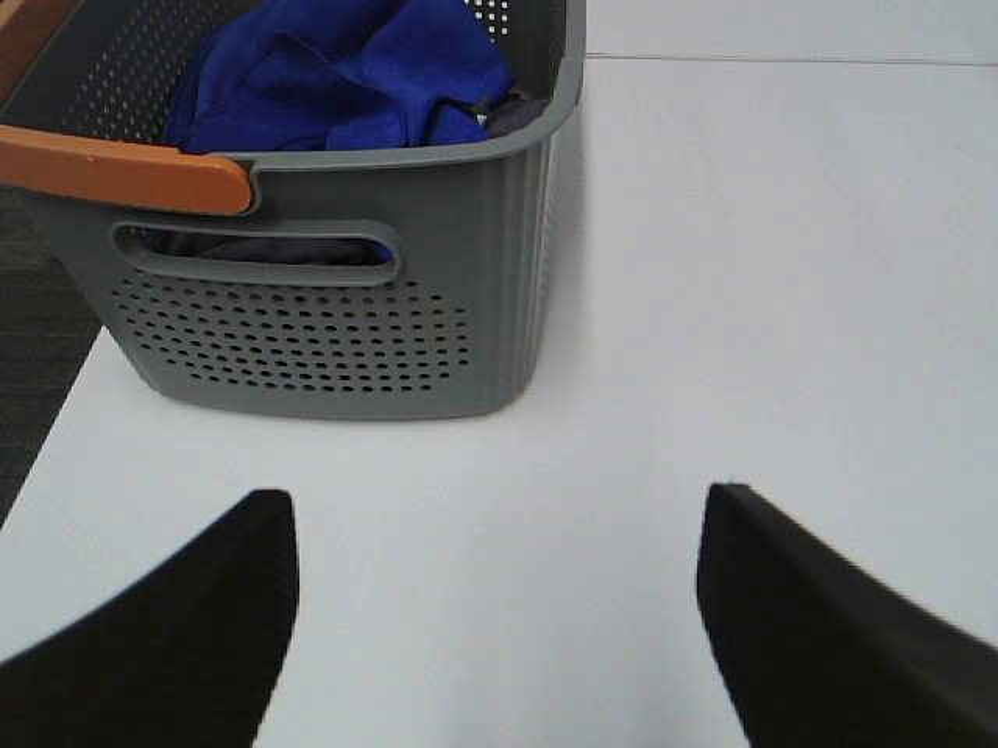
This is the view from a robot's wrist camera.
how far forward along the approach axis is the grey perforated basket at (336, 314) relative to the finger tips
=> Still 9.2 inches.
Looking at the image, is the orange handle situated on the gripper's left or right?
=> Left, no doubt.
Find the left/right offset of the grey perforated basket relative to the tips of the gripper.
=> 2.7 inches to the left, roughly.
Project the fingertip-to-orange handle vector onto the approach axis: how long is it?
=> 7.4 inches more.
